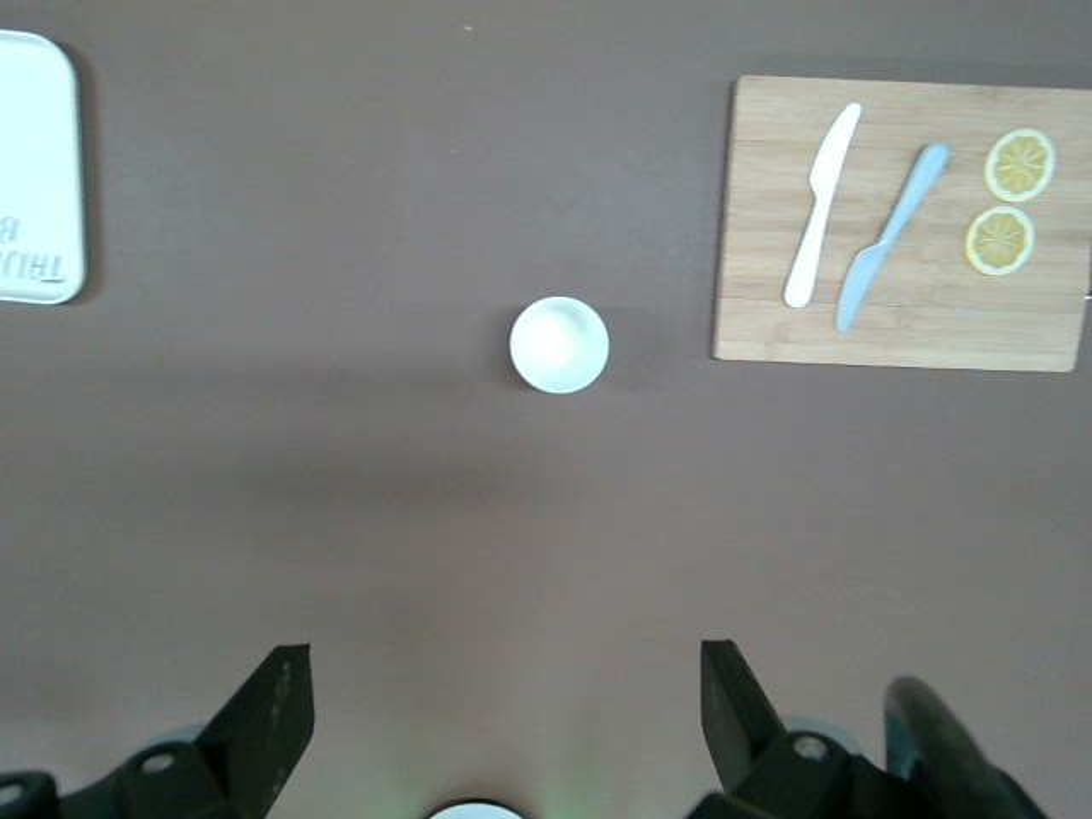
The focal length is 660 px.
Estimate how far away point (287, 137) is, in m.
0.56
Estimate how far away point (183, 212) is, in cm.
57.4
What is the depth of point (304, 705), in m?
0.15
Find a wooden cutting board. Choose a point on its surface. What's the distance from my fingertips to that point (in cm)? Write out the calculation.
Where the fingertips would meet: pixel (506, 652), depth ≈ 16.4 cm
Wooden cutting board: pixel (751, 173), depth ≈ 56.4 cm
Ahead = object depth - fingertip depth = 56.4 - 16.4 = 40.0 cm
Right of the fingertips ≈ 18.4 cm
Down from the fingertips ≈ -26.5 cm
Total distance = √(ahead² + right² + down²) = √(40.0² + 18.4² + (-26.5)²) = 51.4 cm
